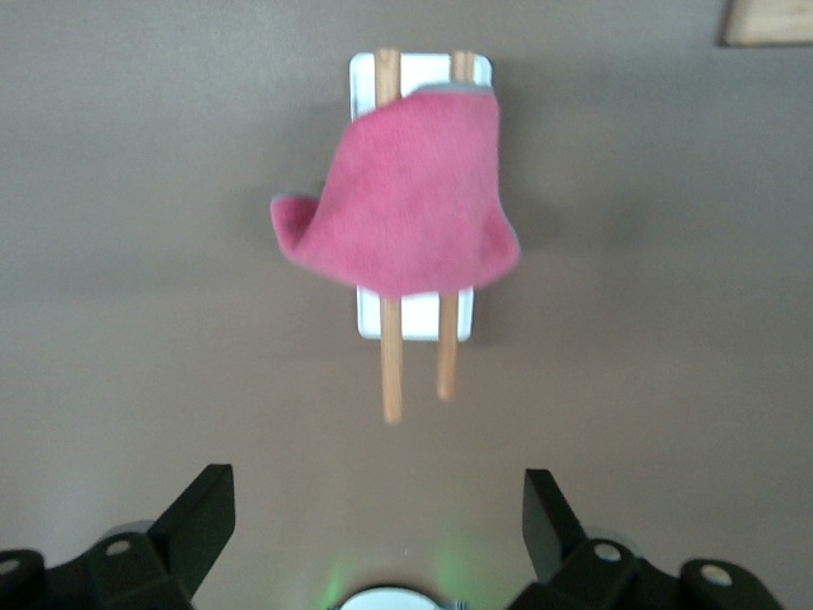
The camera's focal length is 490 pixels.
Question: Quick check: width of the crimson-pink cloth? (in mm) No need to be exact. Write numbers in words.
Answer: One hundred eight millimetres.

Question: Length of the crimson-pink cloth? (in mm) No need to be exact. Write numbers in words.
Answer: One hundred fifty-four millimetres.

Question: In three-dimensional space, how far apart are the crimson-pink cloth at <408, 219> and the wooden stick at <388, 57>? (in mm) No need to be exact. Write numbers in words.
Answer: Eighty-seven millimetres.

